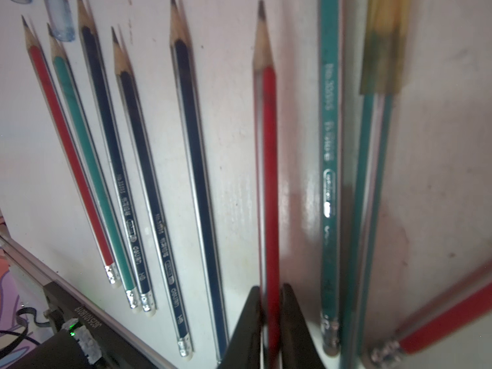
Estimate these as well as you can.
How far should I advance the hand so its fingertips are level with the red pencil seen at (36, 55)? Tell me briefly.
10.3 centimeters in the pointing direction.
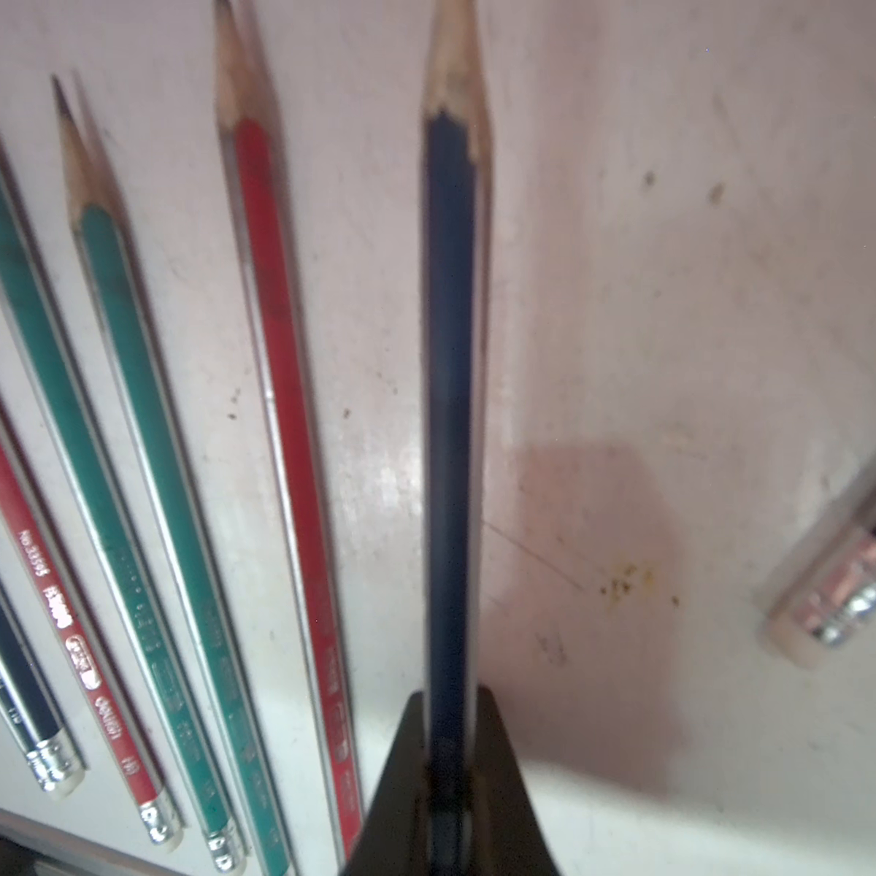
How far should I advance the hand so its fingertips are level with the pencil seen at (243, 101)? Tell me briefly.
2.2 centimeters in the pointing direction.
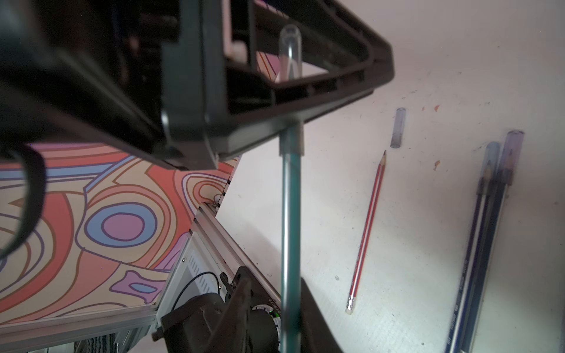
How far should I advance the hand so its fingertips are level with the red-and-white pencil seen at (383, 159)? Tell me briefly.
17.0 centimeters in the pointing direction.
